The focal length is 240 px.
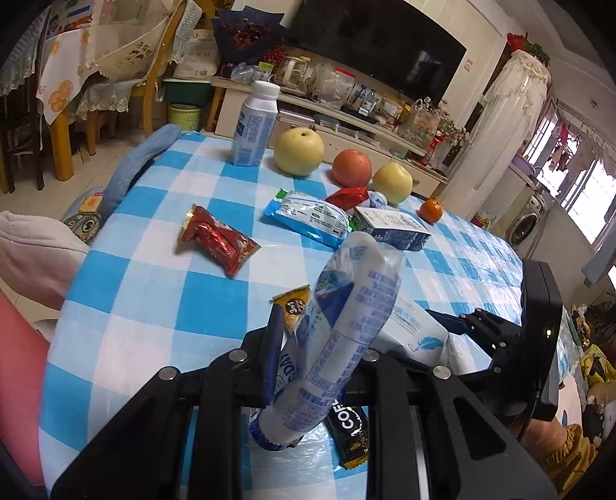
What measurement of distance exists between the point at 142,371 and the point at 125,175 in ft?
0.825

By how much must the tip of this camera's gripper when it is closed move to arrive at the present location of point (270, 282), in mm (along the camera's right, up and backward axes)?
(-31, 7, -81)

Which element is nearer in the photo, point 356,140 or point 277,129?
point 277,129

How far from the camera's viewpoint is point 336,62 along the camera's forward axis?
1.162 metres

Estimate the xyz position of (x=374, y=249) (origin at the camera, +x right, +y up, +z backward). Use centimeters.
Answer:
(2.0, 0.1, -6.5)

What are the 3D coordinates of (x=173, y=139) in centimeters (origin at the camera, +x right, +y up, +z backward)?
(-23.1, 19.7, -33.7)

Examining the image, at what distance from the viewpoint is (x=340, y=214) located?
0.277m

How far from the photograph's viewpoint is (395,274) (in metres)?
0.061

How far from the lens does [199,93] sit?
3.359 ft

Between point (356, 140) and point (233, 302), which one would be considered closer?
point (233, 302)

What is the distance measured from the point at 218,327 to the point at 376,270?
14.2 centimetres

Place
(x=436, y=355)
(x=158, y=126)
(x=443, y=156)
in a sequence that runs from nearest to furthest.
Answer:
(x=436, y=355) → (x=158, y=126) → (x=443, y=156)

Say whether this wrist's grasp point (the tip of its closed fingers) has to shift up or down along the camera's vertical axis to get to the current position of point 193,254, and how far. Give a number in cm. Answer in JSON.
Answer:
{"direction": "up", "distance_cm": 3.2}

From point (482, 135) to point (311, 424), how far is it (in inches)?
83.37

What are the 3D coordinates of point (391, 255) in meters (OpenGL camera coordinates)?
(0.024, -0.001, -0.062)

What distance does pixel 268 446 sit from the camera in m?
0.074

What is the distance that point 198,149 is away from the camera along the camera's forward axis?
0.341 m

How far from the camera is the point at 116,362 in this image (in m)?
0.110

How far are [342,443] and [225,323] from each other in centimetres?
12.5

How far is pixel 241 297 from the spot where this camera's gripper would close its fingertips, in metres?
0.079

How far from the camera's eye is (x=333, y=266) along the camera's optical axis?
0.082 meters

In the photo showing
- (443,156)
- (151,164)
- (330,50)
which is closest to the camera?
(151,164)

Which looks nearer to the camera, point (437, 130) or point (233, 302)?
point (233, 302)

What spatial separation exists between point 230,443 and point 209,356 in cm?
11.8

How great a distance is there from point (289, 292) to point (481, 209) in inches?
94.60

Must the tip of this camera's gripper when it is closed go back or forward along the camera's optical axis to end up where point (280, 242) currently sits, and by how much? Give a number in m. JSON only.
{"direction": "forward", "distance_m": 0.122}

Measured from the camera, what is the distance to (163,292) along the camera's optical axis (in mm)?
163
